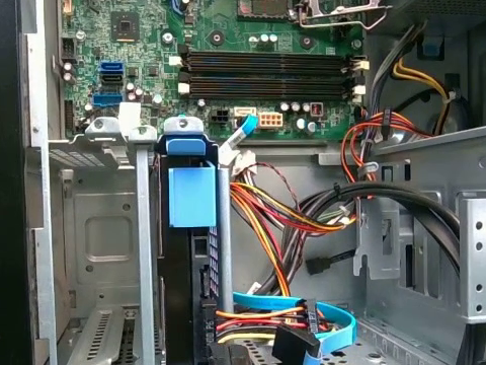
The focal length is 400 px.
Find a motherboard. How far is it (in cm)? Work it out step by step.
Location: (197, 38)
Edge pixels: (61, 50), (361, 50)
Apparent span = 361 - 61 = 300 px
Actual span ≈ 24.1 cm
Distance from the camera = focal length × actual span / apparent span = 400 × 24.1 / 300 = 32.1 cm
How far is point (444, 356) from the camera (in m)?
0.25
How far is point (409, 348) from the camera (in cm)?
25.1
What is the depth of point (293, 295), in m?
0.35
